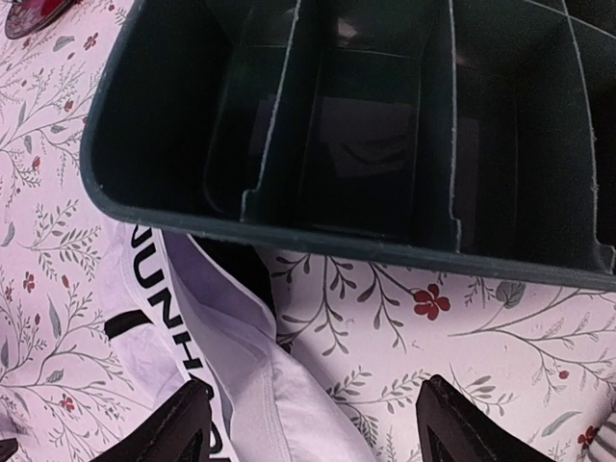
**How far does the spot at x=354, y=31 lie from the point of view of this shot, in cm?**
15.3

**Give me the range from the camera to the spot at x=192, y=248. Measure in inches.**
5.4

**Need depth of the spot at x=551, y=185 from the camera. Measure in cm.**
12.3

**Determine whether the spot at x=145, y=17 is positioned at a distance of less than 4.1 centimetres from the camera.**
No.

